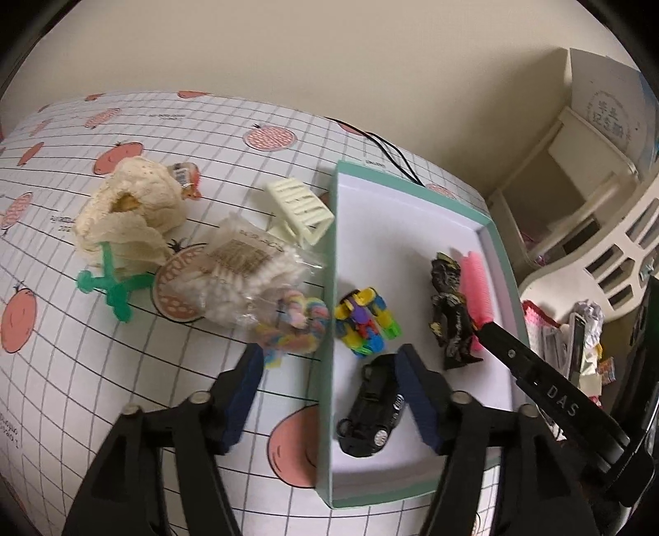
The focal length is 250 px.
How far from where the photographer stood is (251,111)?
298mm

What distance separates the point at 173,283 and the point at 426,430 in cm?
15.6

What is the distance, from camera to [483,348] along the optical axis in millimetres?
218

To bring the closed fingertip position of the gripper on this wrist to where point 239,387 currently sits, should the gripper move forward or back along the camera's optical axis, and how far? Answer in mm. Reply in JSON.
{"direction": "back", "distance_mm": 51}

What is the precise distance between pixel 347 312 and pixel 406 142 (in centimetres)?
41.6

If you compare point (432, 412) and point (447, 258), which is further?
point (447, 258)

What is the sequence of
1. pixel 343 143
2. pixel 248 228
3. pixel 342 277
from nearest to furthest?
pixel 248 228 < pixel 342 277 < pixel 343 143

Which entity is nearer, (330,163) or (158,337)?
(158,337)

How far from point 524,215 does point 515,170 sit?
13.7 centimetres

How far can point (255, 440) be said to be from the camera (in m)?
0.132

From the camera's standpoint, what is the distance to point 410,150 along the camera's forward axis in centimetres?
43.5

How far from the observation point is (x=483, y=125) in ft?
1.137

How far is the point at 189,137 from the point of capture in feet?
0.784

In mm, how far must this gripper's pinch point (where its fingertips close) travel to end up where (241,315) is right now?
55

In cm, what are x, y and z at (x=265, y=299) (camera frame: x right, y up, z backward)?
(-3.7, -0.9, -14.7)

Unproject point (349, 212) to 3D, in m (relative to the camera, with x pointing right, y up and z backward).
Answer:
(0.021, 0.071, -0.244)

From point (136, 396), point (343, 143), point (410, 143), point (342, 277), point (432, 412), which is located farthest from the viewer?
point (410, 143)

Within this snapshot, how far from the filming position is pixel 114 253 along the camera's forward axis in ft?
0.389

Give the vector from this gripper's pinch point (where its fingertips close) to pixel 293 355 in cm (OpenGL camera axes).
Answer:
(-2.3, -1.4, -3.7)

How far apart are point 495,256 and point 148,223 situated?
0.379 meters

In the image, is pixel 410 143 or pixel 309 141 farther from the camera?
pixel 410 143

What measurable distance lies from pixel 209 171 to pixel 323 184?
124mm

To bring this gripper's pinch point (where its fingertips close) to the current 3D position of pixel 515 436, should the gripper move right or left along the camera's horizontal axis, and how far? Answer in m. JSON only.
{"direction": "right", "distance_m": 0.060}

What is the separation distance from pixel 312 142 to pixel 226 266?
23.7cm

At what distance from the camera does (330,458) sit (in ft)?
0.373

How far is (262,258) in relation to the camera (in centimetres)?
15.1

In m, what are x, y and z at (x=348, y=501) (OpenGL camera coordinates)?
(0.012, -0.130, -0.110)
